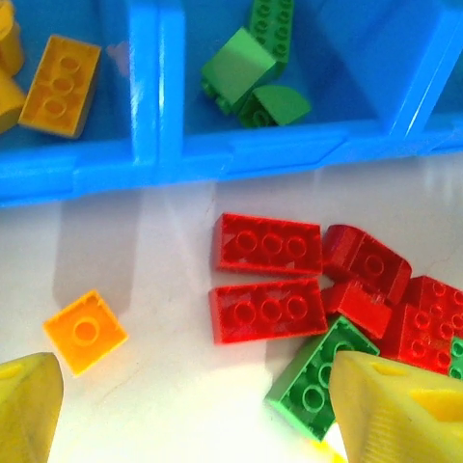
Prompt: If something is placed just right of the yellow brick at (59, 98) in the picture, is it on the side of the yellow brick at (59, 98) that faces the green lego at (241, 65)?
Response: yes

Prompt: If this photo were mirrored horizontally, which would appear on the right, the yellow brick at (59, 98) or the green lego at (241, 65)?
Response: the yellow brick

